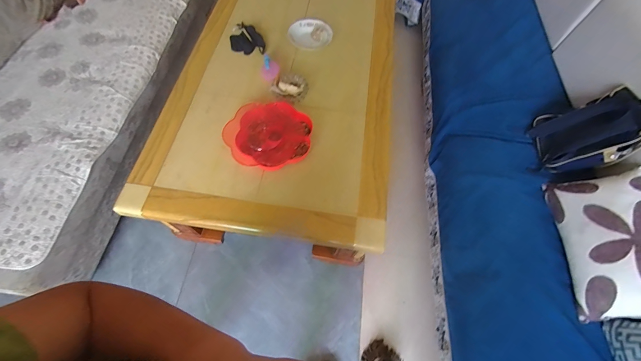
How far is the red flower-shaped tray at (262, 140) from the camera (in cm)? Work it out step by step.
Opposite edges: (222, 133), (312, 133)
Actual size ≈ 32.4 cm
Apparent size = 312 − 222 = 90 px
Focal length ≈ 290 px
Depth = focal length × actual size ÷ apparent size = 290 × 32.4 ÷ 90 = 104.4 cm
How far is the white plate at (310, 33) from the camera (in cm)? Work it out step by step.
Opposite edges: (287, 33), (333, 33)
Actual size ≈ 20.7 cm
Apparent size = 333 − 287 = 46 px
Depth = focal length × actual size ÷ apparent size = 290 × 20.7 ÷ 46 = 130.5 cm
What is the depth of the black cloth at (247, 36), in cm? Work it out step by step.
Opposite edges: (229, 39), (264, 39)
Actual size ≈ 15.3 cm
Apparent size = 264 − 229 = 35 px
Depth = focal length × actual size ÷ apparent size = 290 × 15.3 ÷ 35 = 126.8 cm
